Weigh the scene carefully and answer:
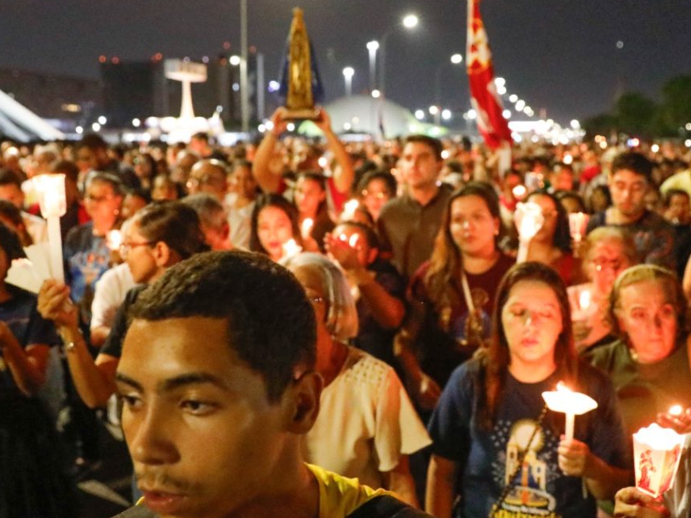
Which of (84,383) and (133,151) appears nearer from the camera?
(84,383)

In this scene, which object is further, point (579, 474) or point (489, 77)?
point (489, 77)

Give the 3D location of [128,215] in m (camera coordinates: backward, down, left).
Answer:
(-7.55, -0.37, 1.82)

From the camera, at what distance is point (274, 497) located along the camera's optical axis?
160cm

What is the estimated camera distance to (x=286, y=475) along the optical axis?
1.62 meters

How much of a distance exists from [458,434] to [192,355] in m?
2.37

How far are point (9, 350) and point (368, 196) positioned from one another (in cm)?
475

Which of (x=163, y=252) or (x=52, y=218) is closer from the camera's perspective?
(x=52, y=218)

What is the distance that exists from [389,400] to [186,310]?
2005mm

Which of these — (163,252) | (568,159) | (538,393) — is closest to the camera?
(538,393)

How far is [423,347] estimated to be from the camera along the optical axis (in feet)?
17.6

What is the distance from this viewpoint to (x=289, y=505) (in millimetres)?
1618

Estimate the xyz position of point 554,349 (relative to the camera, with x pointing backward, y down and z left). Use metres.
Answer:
(-3.65, 0.38, -0.88)

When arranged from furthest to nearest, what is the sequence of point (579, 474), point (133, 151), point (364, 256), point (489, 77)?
point (133, 151) → point (489, 77) → point (364, 256) → point (579, 474)

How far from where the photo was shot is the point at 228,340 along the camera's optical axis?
1504 mm

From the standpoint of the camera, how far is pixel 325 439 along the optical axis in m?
3.38

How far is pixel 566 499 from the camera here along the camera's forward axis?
135 inches

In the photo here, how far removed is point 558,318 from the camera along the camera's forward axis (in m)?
3.63

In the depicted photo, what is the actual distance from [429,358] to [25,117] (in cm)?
7432

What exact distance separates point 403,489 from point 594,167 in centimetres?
1406

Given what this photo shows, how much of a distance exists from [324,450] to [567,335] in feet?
3.74

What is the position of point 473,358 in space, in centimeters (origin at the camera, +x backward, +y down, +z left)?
(-383, 44, -56)

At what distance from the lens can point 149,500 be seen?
4.88 ft
